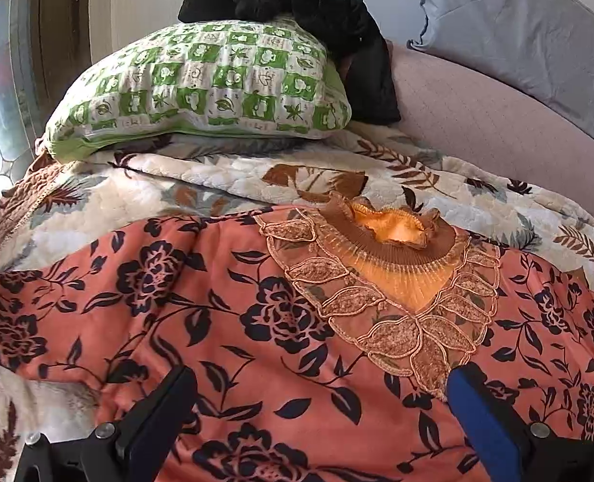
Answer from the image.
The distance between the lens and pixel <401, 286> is 25.2cm.
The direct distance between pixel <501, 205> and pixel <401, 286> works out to 29.7cm.
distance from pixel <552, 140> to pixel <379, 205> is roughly 45.0cm
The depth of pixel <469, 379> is 8.4cm.
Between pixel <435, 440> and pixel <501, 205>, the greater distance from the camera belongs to pixel <501, 205>.
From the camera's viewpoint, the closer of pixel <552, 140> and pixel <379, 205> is pixel <379, 205>.
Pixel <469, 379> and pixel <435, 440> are 10.6cm apart.
